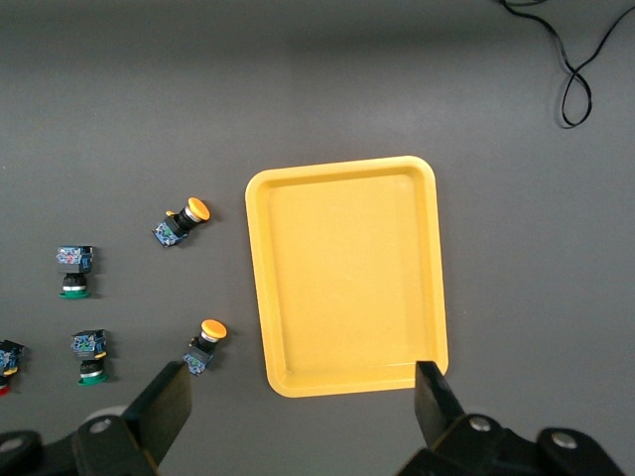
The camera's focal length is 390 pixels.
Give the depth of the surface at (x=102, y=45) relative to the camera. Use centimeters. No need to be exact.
about 56 cm
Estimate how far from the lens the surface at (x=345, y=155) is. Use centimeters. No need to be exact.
about 56 cm
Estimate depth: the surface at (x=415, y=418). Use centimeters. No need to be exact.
about 59 cm
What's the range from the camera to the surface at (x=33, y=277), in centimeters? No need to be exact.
about 60 cm
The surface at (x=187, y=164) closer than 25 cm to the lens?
no
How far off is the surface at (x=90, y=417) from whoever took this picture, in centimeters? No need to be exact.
about 62 cm
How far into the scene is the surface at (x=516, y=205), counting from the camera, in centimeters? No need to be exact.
about 56 cm
